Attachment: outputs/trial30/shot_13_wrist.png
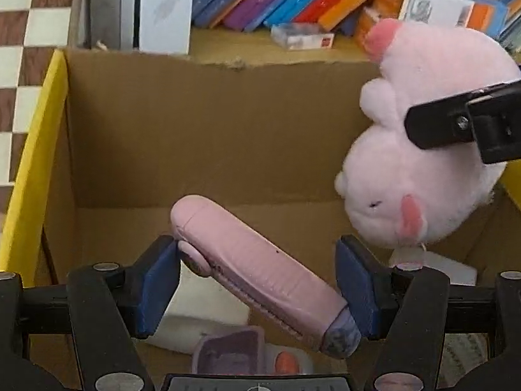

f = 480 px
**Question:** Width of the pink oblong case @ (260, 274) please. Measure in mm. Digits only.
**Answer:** 19

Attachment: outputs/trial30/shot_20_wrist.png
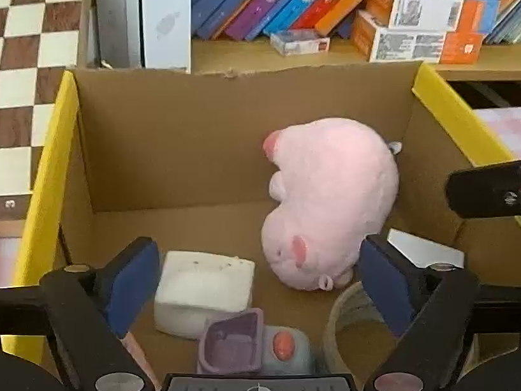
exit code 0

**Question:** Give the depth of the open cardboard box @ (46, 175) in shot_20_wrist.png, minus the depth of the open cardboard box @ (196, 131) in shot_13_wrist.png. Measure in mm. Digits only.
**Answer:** -89

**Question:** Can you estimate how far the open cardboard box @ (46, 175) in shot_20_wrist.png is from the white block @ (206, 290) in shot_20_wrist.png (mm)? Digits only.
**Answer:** 108

